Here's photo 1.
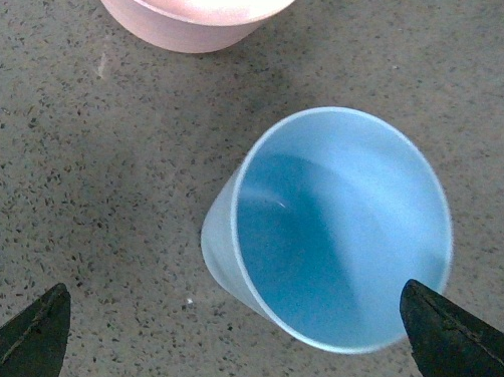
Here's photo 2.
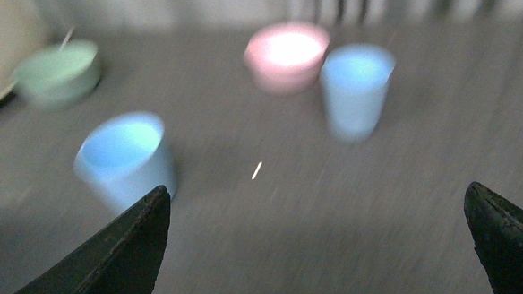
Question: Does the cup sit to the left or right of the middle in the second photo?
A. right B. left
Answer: A

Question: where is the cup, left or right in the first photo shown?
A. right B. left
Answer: A

